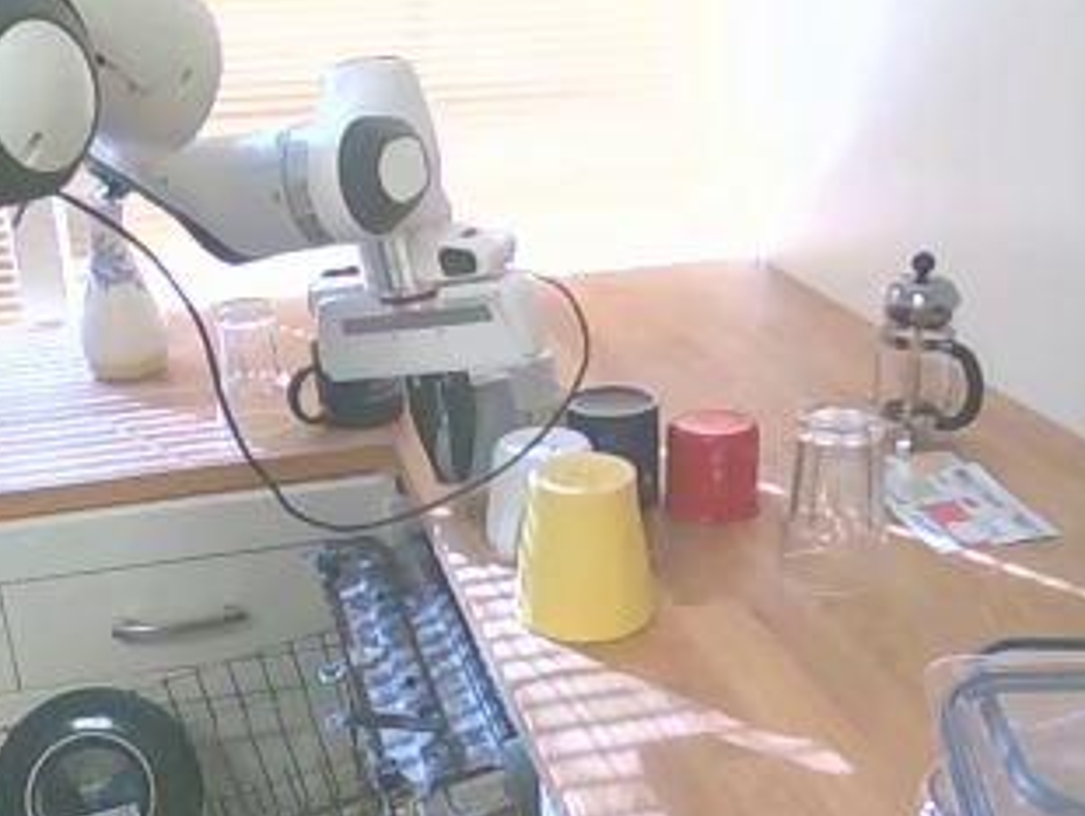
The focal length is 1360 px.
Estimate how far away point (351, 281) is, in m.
1.145
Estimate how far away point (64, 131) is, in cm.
63.0
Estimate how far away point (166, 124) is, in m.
0.794
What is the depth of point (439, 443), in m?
1.163
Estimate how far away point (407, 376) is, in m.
1.150
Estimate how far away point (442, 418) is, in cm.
115.2
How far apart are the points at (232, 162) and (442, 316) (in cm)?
21.1
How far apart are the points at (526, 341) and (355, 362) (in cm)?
16.2
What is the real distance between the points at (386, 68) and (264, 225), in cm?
15.6
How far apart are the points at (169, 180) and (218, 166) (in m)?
0.062
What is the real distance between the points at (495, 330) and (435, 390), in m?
0.091
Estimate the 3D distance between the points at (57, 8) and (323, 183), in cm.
34.9
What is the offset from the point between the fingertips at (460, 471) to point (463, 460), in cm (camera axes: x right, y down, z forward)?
0.3, -0.9, -1.7
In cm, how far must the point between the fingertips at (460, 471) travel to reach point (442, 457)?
2.3
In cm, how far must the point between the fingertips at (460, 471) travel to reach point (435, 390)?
7.5
